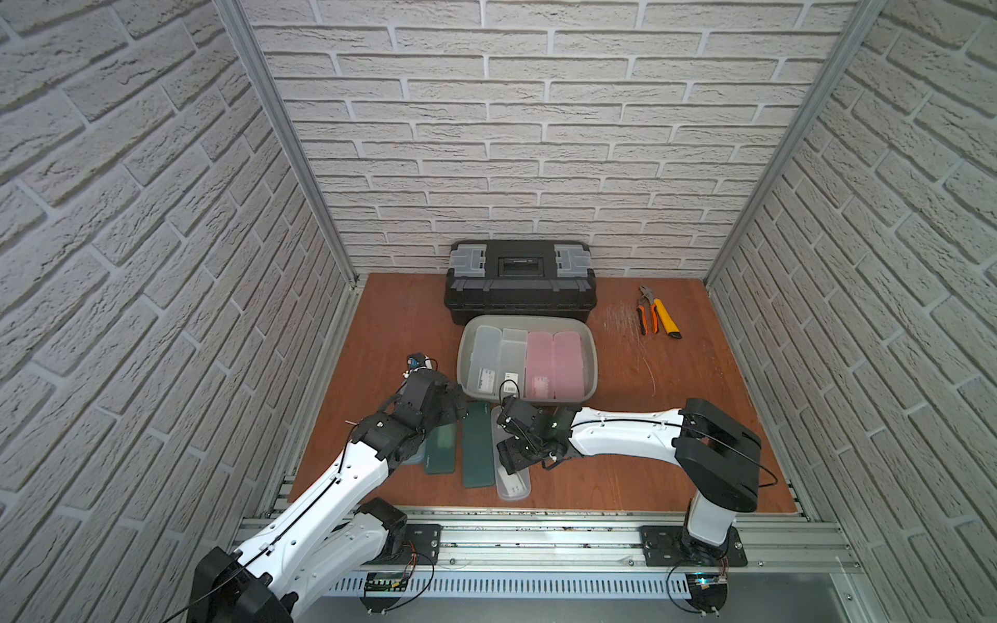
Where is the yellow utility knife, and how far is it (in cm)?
(672, 330), 109.1 cm
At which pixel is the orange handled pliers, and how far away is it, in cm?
(648, 296), 118.4 cm
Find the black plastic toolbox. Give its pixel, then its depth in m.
(491, 278), 0.987 m
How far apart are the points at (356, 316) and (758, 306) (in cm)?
115.5
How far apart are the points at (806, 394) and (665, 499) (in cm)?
40.8
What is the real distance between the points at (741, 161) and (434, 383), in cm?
93.4
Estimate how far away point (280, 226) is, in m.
0.896
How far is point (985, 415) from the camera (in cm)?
53.5
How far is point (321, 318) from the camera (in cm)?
110.3
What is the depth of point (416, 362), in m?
0.725
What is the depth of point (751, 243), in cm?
107.0
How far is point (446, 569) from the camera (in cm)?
73.3
